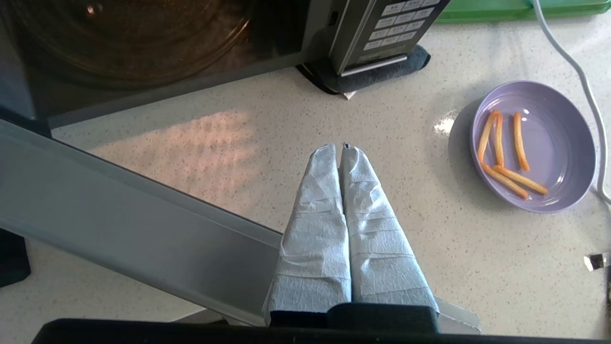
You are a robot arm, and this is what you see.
Find the distance between point (x=372, y=24) and the camera. [mm]
316mm

What's the distance between point (x=524, y=119) and the microwave near (x=143, y=53), in mm?
539mm

how far away is the microwave near (x=143, y=53) from the camera in this shot
[mm]
361mm

